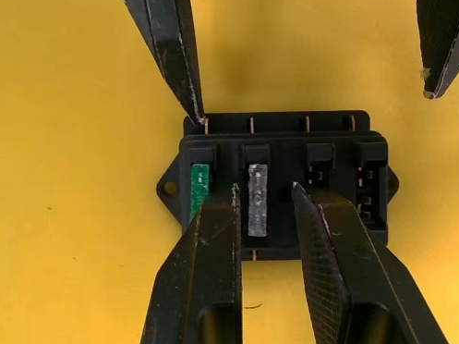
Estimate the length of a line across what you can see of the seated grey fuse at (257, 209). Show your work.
Physical size ≈ 2.3 cm
Endpoints: (257, 164), (257, 236)
Size in the image = 236 - 164 = 72 px
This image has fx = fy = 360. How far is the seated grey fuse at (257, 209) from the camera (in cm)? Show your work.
Depth = focal length × physical size / size in the image = 360 × 2.3 / 72 = 11.5 cm
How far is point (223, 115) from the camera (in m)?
0.127
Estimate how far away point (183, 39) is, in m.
0.095
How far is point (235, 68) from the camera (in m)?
0.136
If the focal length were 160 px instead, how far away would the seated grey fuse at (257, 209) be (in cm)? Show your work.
Depth = focal length × physical size / size in the image = 160 × 2.3 / 72 = 5.1 cm
